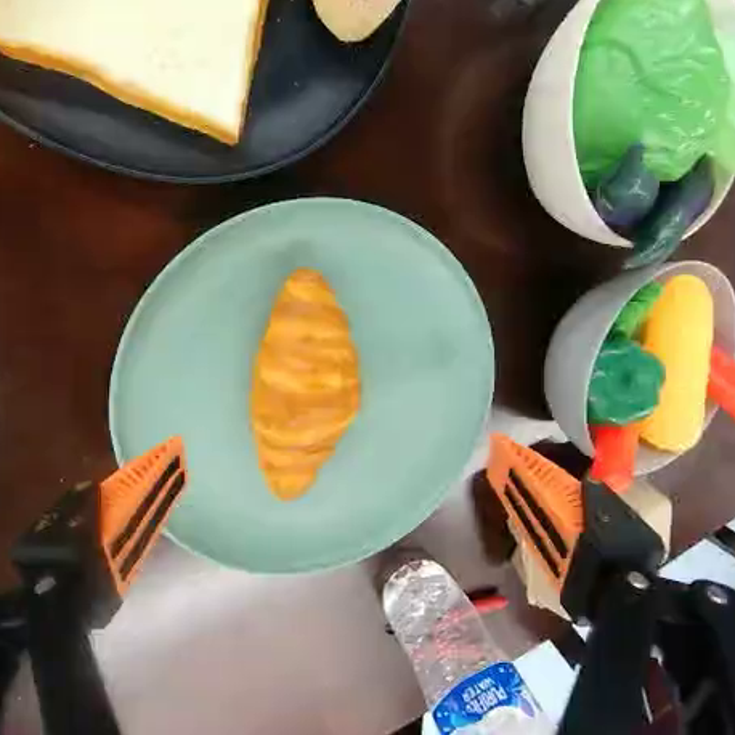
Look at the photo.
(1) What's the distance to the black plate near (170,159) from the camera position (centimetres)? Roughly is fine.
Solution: 20 cm
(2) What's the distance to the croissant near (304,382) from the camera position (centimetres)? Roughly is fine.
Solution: 22 cm
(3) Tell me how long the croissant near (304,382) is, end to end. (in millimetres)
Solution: 141 mm
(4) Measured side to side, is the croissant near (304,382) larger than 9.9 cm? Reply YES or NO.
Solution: NO
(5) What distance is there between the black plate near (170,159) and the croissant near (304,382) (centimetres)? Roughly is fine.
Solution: 14 cm
